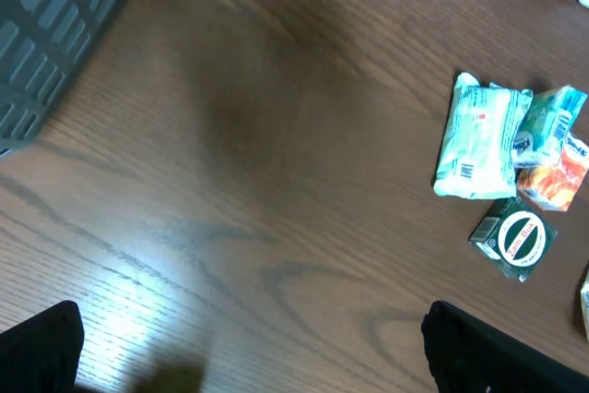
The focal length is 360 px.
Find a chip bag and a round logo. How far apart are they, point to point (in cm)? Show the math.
Chip bag: at (477, 176), depth: about 34.4 cm
Round logo: at (523, 230), depth: about 35.7 cm
Gap across the image: about 7.8 cm
Depth gap = 35.7 - 34.4 = 1.3 cm
Total distance = sqrt(gap across the image^2 + depth gap^2) = sqrt(7.8^2 + 1.3^2) = 7.9 cm
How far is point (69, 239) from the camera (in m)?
0.315
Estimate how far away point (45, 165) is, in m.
0.310
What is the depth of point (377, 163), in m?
0.357
